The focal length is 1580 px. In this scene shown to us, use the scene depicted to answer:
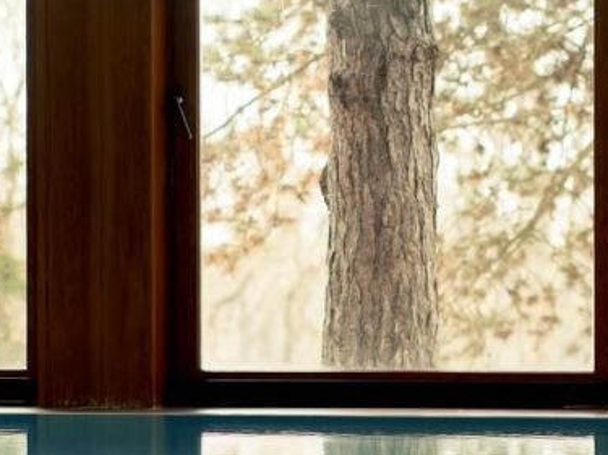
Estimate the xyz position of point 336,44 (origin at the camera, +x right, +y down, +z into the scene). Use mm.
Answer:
(112, -622, 5420)

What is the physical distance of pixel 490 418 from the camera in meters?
4.83

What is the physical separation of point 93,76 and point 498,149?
1.37 m

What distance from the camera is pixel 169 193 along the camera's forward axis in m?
5.34

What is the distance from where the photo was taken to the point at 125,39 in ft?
16.9

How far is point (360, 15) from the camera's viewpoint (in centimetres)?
543

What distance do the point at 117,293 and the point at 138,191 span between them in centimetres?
34

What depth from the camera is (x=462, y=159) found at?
17.7 feet

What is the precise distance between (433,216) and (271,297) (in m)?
0.62

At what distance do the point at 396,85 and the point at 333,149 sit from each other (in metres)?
0.31

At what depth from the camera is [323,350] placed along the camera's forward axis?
539 centimetres

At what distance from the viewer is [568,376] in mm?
5177

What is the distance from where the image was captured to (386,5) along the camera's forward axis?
17.8 ft

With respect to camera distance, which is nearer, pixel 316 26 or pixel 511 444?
pixel 511 444

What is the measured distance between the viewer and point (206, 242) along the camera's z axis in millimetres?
5394

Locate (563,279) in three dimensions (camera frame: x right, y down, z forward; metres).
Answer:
(0.87, 0.17, 5.24)

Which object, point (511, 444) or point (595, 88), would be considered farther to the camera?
point (595, 88)

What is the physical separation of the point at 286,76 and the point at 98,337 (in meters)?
1.09

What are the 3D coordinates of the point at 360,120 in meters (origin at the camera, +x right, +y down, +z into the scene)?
(0.19, -0.36, 5.42)

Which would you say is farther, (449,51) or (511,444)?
(449,51)

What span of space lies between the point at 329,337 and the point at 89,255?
868mm
